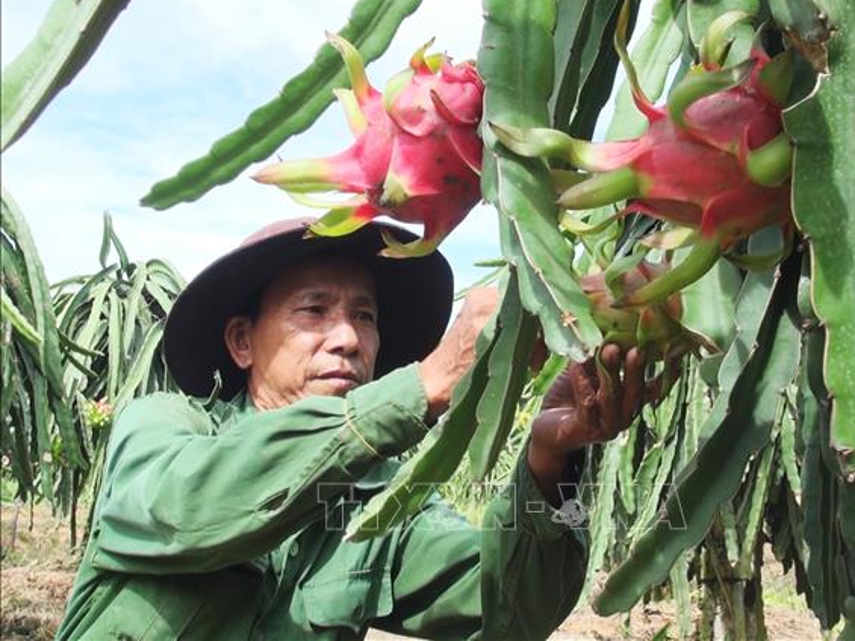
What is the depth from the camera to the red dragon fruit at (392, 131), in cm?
78.6
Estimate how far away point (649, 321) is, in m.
0.823
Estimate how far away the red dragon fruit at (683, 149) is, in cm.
65.8
